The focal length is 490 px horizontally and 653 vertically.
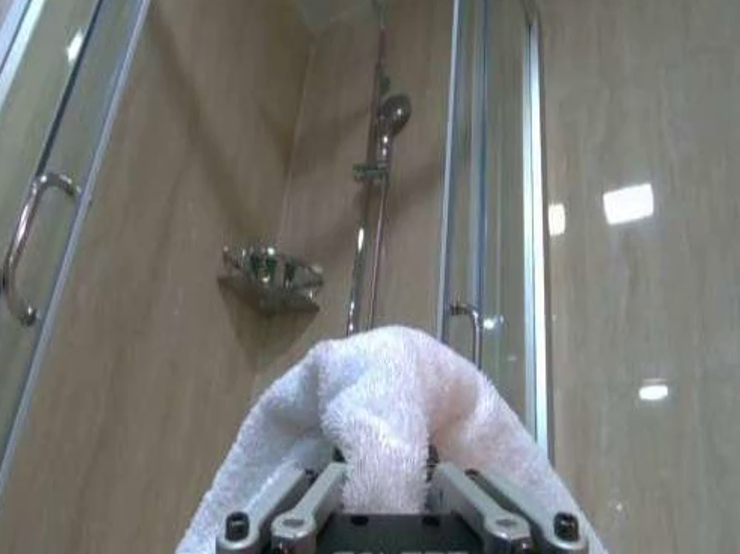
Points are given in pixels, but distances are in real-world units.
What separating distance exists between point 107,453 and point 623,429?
3.741 feet

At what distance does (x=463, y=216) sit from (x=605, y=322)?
18.51 inches

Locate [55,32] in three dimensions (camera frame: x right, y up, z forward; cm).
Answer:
(-71.5, 41.6, 109.6)

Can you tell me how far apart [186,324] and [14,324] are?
77.2 centimetres

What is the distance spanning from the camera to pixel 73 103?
0.689m

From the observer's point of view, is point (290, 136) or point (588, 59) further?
point (290, 136)

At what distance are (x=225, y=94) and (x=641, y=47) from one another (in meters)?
1.194

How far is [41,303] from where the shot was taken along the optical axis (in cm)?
62.3

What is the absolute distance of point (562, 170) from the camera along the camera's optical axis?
50.36 inches

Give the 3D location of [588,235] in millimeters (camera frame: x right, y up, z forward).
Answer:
(522, 75, 1189)

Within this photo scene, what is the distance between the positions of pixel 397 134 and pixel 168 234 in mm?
741

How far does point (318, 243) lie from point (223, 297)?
1.096 ft

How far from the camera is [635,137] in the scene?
1.213 metres

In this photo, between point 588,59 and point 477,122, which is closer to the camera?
point 477,122

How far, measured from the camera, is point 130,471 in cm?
116.1

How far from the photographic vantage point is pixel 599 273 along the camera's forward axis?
3.756 ft

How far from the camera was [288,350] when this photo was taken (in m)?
1.510

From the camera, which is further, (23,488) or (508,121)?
(508,121)

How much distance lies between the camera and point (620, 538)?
0.938 m

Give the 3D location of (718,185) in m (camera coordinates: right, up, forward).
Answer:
(0.758, 0.149, 1.086)

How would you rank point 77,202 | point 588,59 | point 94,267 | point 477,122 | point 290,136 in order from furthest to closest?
point 290,136, point 588,59, point 94,267, point 477,122, point 77,202

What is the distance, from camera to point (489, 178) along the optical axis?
0.916 m

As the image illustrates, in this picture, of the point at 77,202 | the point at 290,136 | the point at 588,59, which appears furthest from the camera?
the point at 290,136
